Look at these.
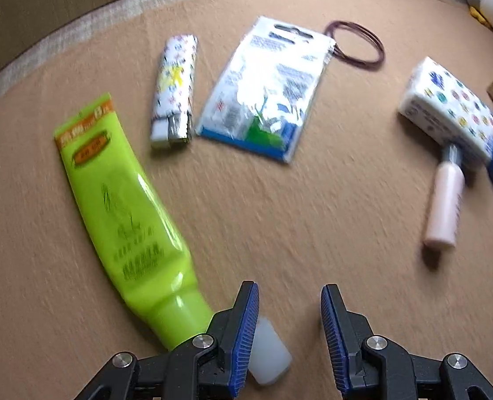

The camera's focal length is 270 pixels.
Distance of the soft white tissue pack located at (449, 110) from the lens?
about 0.131 m

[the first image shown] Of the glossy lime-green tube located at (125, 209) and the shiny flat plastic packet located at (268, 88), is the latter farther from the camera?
yes

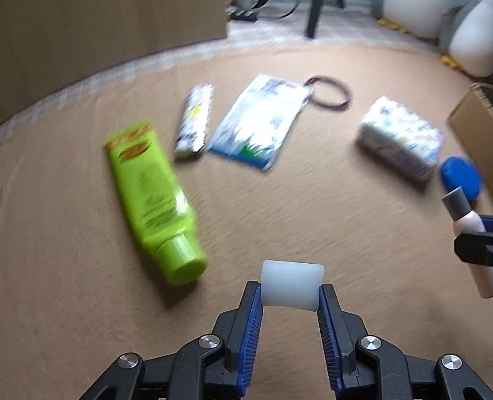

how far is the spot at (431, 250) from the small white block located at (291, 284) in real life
about 0.145 m

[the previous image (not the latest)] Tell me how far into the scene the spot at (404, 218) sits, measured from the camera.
about 0.141 m

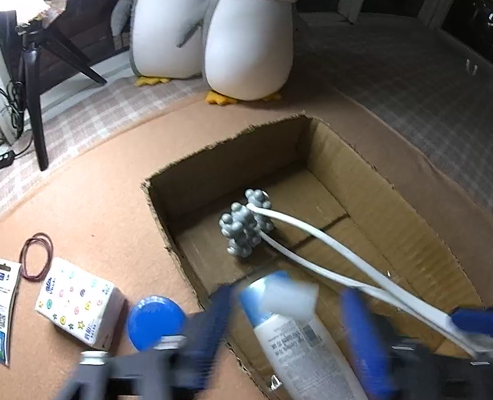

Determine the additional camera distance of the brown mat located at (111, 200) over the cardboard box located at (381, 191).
about 0.049 m

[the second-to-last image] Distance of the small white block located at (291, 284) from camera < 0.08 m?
no

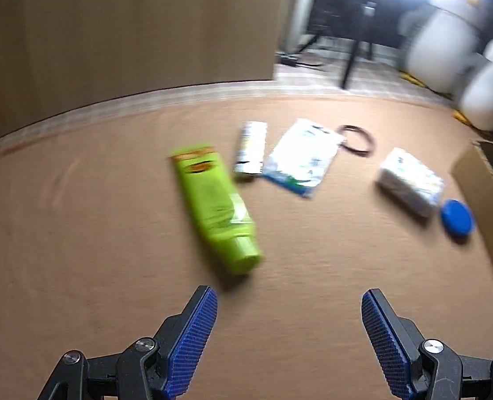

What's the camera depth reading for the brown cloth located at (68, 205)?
about 0.254 m

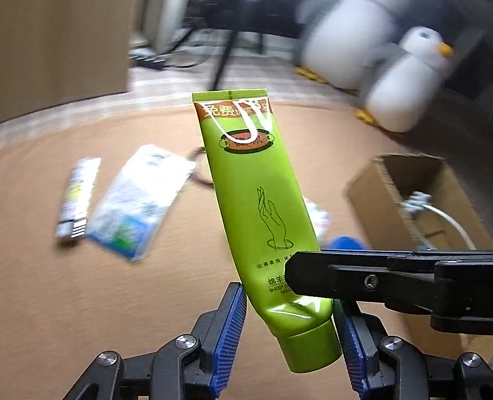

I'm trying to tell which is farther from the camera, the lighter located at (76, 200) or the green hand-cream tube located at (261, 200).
the lighter

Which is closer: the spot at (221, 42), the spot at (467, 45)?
the spot at (221, 42)

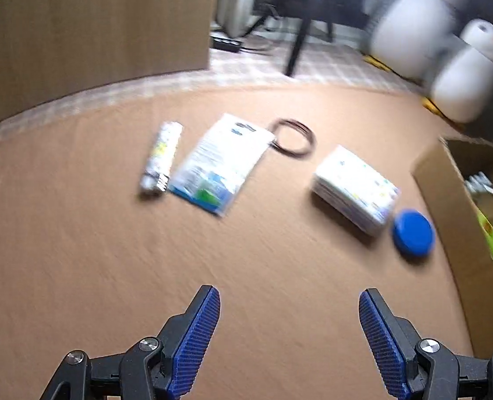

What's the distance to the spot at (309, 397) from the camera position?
about 0.160 m

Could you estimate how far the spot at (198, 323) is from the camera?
about 0.091 m

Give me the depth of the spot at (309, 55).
about 0.405 m

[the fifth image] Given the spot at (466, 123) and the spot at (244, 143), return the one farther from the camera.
the spot at (466, 123)

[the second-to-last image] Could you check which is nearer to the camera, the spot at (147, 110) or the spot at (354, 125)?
the spot at (147, 110)

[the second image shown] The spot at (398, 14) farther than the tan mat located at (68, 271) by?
about 0.179 m

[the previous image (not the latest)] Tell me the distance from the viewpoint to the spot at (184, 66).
about 0.369 m

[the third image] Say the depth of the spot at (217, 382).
about 0.172 m

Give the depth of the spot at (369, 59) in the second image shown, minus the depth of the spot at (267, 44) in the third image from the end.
-0.046 m

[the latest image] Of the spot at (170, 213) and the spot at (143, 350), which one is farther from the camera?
the spot at (170, 213)

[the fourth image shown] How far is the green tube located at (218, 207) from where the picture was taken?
about 0.242 m

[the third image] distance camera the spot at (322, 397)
about 0.136 m

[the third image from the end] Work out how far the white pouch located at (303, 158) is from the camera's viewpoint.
about 0.290 m

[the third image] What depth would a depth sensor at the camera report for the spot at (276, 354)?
about 0.159 m

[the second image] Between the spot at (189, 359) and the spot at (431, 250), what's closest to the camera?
the spot at (189, 359)

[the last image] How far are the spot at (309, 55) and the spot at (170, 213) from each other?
about 0.353 m

